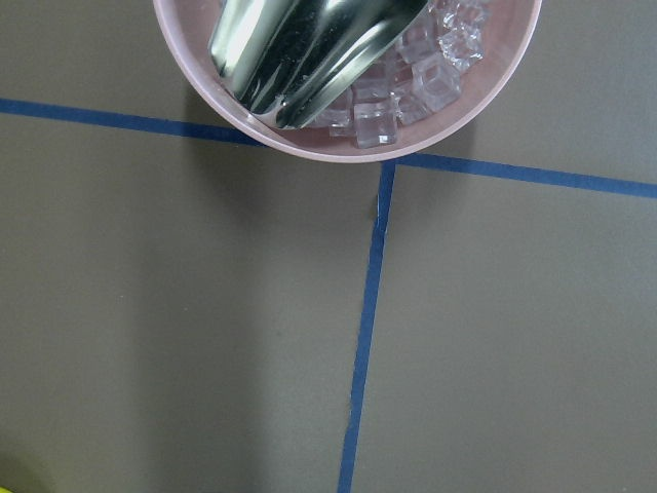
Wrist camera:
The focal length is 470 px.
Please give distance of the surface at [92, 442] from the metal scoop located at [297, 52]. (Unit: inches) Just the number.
12.3

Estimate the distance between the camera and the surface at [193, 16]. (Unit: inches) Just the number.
10.5

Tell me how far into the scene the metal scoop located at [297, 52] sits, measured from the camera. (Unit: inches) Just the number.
10.5

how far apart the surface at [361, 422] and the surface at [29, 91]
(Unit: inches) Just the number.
13.3

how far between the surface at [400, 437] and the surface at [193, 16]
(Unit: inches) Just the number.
12.5

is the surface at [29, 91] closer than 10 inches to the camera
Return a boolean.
False

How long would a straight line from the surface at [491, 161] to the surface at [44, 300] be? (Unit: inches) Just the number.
13.4

